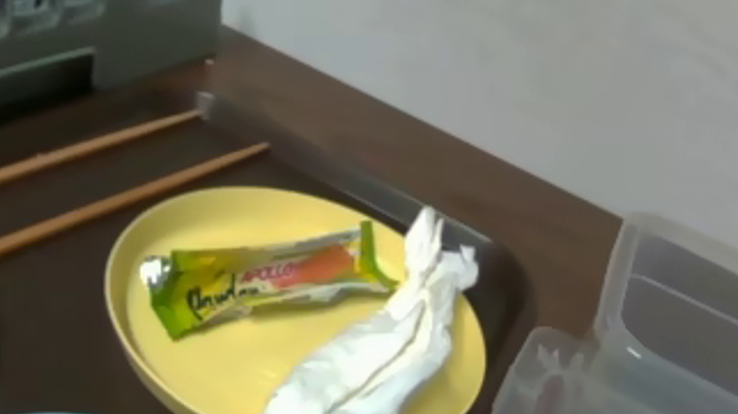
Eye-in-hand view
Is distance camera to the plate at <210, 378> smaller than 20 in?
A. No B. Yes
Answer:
B
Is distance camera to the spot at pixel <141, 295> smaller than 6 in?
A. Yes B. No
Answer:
B
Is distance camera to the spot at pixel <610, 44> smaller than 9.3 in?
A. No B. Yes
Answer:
A
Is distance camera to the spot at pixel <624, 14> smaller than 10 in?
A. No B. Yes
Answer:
A
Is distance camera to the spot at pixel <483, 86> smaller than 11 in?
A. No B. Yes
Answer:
A
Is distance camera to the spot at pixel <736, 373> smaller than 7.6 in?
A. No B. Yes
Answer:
A
